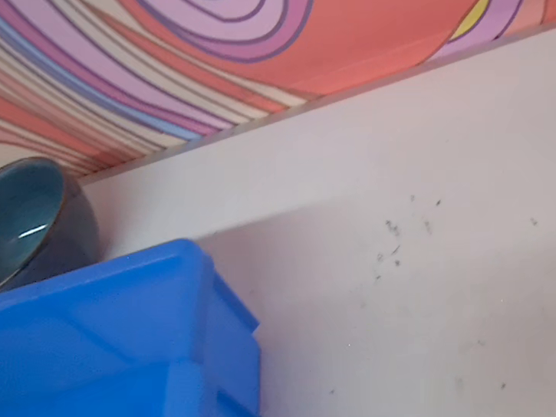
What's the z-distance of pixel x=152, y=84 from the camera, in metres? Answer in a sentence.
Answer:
The distance from the camera to pixel x=152, y=84 is 0.552 m.
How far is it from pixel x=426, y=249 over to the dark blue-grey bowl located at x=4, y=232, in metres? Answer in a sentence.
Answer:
Measured in 3D, the distance from pixel x=426, y=249 to the dark blue-grey bowl located at x=4, y=232 is 0.380 m.
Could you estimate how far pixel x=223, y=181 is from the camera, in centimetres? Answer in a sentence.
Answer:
In this image, the depth of pixel x=223, y=181 is roughly 49.4 cm.
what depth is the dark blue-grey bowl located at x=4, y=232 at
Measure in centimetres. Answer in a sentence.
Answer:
The dark blue-grey bowl located at x=4, y=232 sits 52.5 cm from the camera.
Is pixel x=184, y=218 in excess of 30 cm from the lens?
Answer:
yes
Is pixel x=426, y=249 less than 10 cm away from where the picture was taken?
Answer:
no
